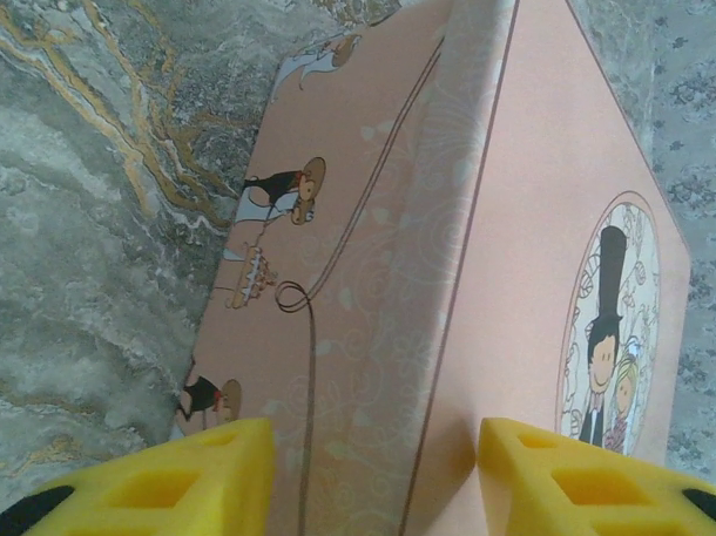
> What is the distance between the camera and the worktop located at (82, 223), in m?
0.116
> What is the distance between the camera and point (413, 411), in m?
0.083
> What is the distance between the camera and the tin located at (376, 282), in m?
0.098
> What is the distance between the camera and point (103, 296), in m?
0.121
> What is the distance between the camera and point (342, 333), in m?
0.100
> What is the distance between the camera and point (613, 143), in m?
0.140
